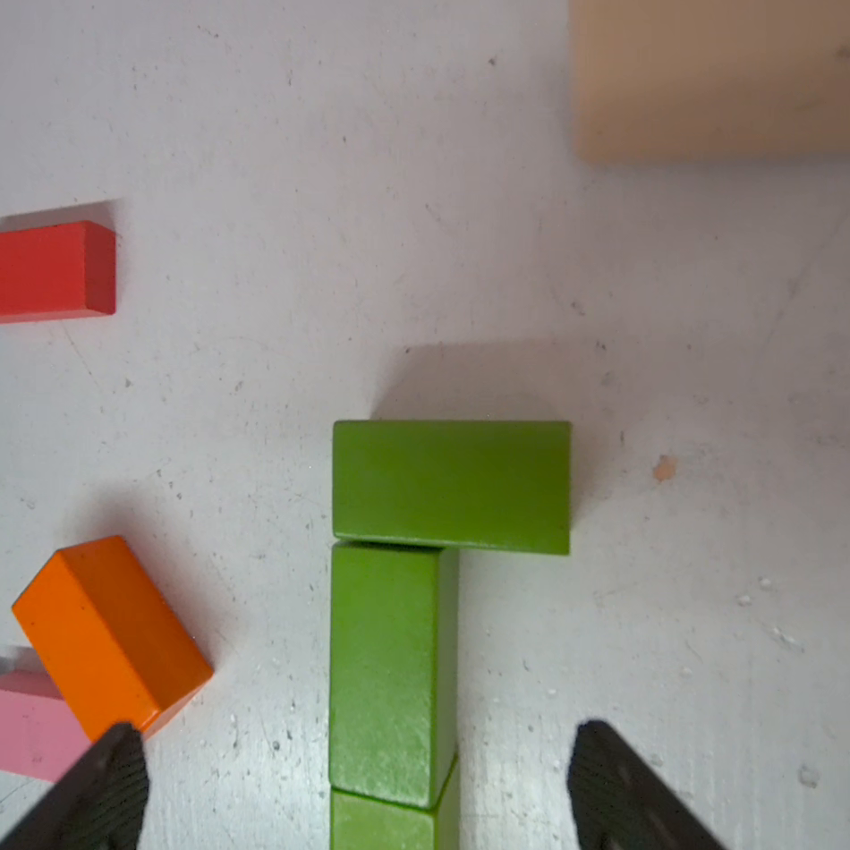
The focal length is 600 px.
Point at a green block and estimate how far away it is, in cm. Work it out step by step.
Position in the image: (432, 482)
Endpoints: (333, 488), (569, 488)
Apparent size = 569 - 333 = 236 px
Real size ≈ 6.0 cm
Distance = focal length * real size / apparent size = 600 * 6.0 / 236 = 15.3 cm
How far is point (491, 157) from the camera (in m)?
0.18
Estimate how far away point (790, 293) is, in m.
0.15
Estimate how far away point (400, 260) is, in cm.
18.7
